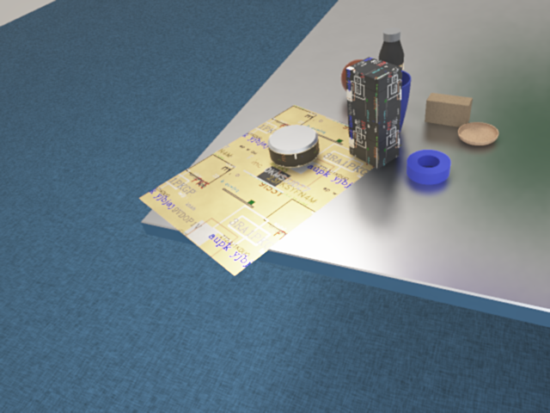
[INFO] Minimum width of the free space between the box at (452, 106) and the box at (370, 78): 106 mm
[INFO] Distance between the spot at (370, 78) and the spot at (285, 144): 178 mm
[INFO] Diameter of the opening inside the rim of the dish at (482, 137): 58 mm
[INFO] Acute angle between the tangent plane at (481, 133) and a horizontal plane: 0°
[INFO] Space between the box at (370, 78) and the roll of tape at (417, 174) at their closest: 28 mm
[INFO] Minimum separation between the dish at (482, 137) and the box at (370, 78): 103 mm
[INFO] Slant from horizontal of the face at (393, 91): 90°
